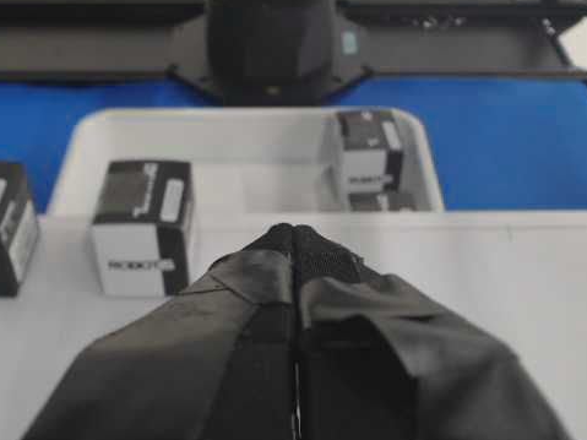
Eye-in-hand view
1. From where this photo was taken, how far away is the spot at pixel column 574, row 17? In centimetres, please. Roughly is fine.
The picture puts the spot at pixel column 574, row 17 at a depth of 97 cm.
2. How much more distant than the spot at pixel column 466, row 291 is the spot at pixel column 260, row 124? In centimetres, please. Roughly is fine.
From the camera, the spot at pixel column 260, row 124 is more distant than the spot at pixel column 466, row 291 by 22 cm.
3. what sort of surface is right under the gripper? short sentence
It's a plain white, flat surface.
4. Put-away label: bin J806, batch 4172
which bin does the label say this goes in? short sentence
It goes in bin J806.
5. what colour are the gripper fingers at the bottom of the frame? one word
Black
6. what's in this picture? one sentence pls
A dark gripper points toward several small black-and-white boxes, some of them in a tray, with a dark machine part behind.
